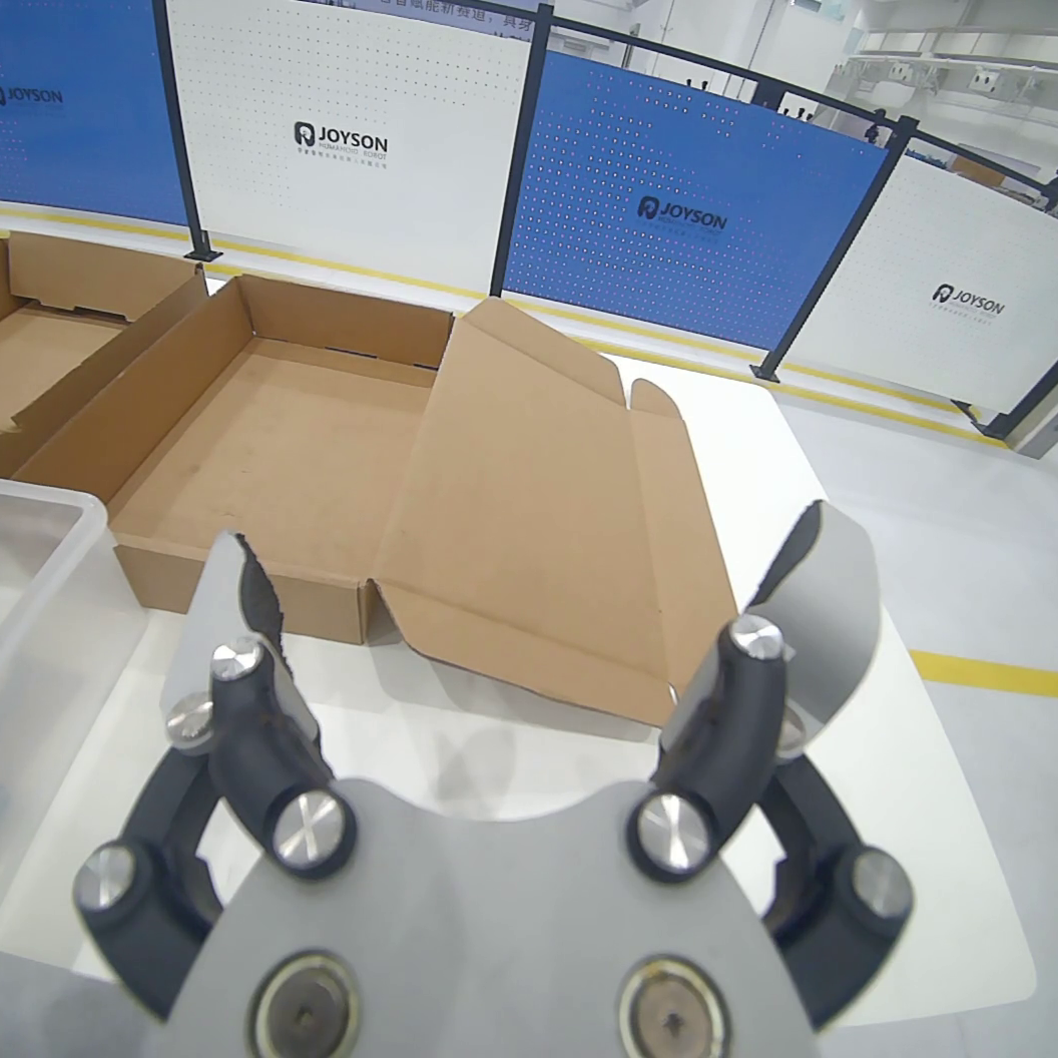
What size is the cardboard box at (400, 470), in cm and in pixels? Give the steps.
Physical size ≈ 48.2 cm
Edge pixels: (93, 398), (718, 545)
Size in pixels = √((718 − 93)² + (545 − 398)²) = 642 px
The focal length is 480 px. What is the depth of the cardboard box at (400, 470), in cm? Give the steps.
Depth = focal length × physical size / size in pixels = 480 × 48.2 / 642 = 36.0 cm
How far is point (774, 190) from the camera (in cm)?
189.9
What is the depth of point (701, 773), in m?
0.066
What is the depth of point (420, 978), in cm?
4.7
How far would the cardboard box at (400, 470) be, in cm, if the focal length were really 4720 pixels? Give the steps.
Depth = focal length × physical size / size in pixels = 4720 × 48.2 / 642 = 354.4 cm
